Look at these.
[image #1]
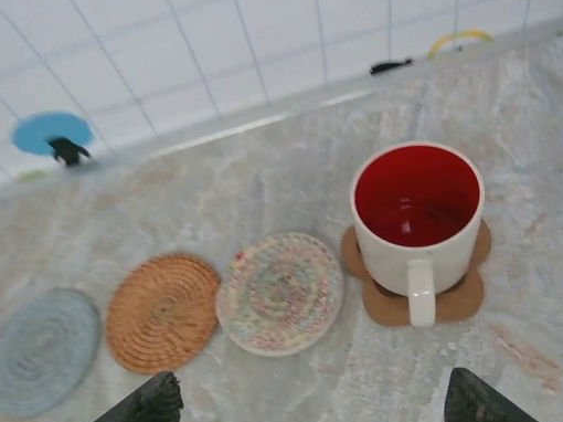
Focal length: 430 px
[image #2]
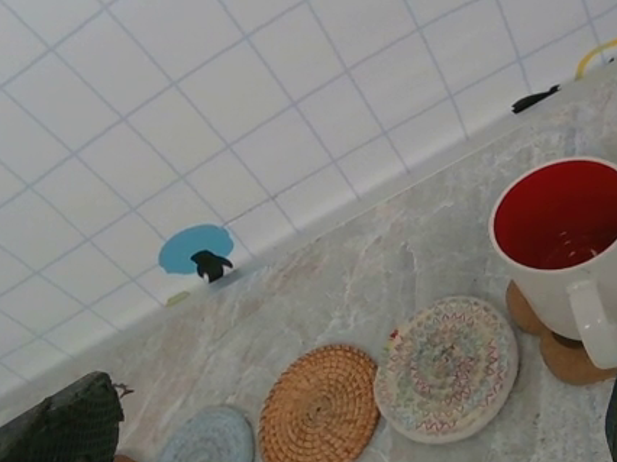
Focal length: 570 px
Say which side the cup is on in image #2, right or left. right
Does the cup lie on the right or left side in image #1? right
